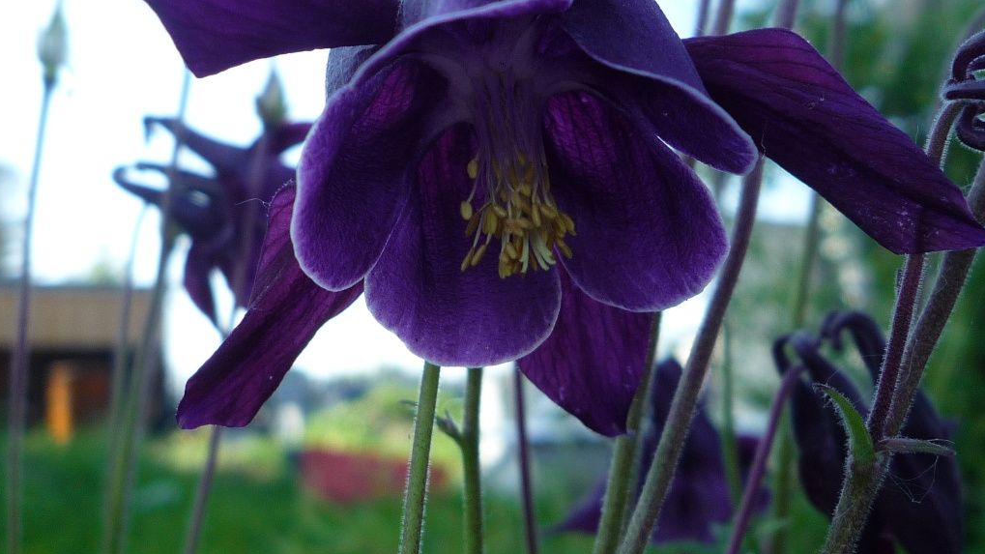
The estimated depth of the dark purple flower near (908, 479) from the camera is 11.4 cm.
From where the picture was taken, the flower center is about 9.9 cm away.
